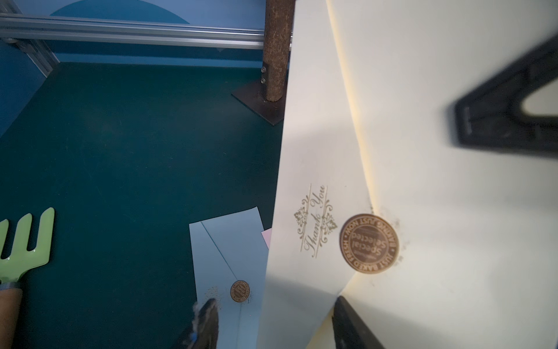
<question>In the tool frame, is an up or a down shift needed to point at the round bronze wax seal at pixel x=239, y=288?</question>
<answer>down</answer>
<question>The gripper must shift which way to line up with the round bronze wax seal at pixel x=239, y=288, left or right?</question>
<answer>left</answer>
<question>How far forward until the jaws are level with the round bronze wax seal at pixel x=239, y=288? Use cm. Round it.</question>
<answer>12 cm</answer>
